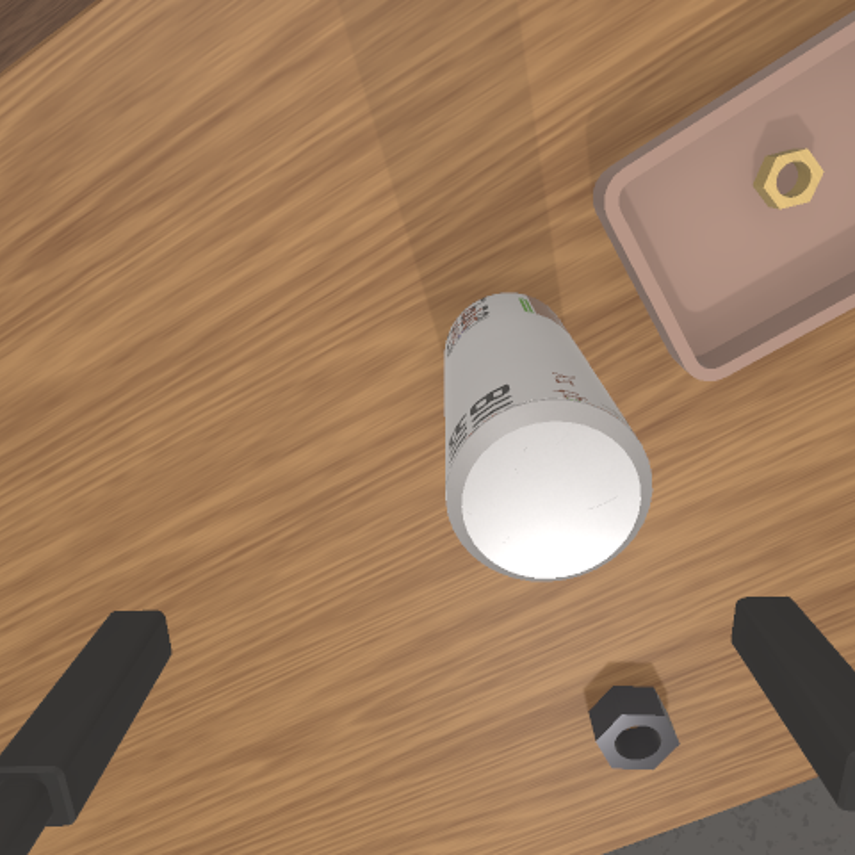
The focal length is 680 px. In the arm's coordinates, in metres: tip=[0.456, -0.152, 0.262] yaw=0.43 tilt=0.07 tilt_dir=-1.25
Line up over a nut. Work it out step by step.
Nut: at (802, 184)
Going straight down, the gripper lands at: (445, 324)
Error right in the picture ≈ 0.137 m
Error up in the picture ≈ 0.054 m
Picture right, in the arm's axes = (cos(yaw), sin(yaw)) = (cos(0.43), sin(0.43)) = (0.909, 0.417)
Picture up, in the arm's axes = (-sin(yaw), cos(yaw)) = (-0.417, 0.909)
Move = error right · picture right + error up · picture up = 0.137 · (0.909, 0.417) + 0.054 · (-0.417, 0.909) = (0.102, 0.106) m
Goal = tip + move = (0.456, -0.152) + (0.102, 0.106) = (0.558, -0.046) m
Length of the move = √(0.102² + 0.106²) = 0.147 m
Already lined up (within 0.02 m)? 0.147 ≥ 0.02, so no
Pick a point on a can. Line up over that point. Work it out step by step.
Can: at (535, 446)
Going straight down, the gripper lands at: (445, 324)
Error right in the picture ≈ 0.020 m
Error up in the picture ≈ 0.004 m
Picture right, in the arm's axes = (cos(yaw), sin(yaw)) = (cos(0.43), sin(0.43)) = (0.909, 0.417)
Picture up, in the arm's axes = (-sin(yaw), cos(yaw)) = (-0.417, 0.909)
Move = error right · picture right + error up · picture up = 0.020 · (0.909, 0.417) + 0.004 · (-0.417, 0.909) = (0.017, 0.012) m
Goal = tip + move = (0.456, -0.152) + (0.017, 0.012) = (0.473, -0.140) m
Length of the move = √(0.017² + 0.012²) = 0.021 m
Already lined up (within 0.02 m)? 0.021 ≥ 0.02, so no
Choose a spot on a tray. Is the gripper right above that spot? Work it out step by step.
Tray: at (827, 244)
Going straight down, the gripper lands at: (445, 324)
Error right in the picture ≈ 0.153 m
Error up in the picture ≈ 0.030 m
Picture right, in the arm's axes = (cos(yaw), sin(yaw)) = (cos(0.43), sin(0.43)) = (0.909, 0.417)
Picture up, in the arm's axes = (-sin(yaw), cos(yaw)) = (-0.417, 0.909)
Move = error right · picture right + error up · picture up = 0.153 · (0.909, 0.417) + 0.030 · (-0.417, 0.909) = (0.127, 0.091) m
Goal = tip + move = (0.456, -0.152) + (0.127, 0.091) = (0.583, -0.061) m
Length of the move = √(0.127² + 0.091²) = 0.156 m
Lined up (within 0.02 m)? 0.156 ≥ 0.02, so no
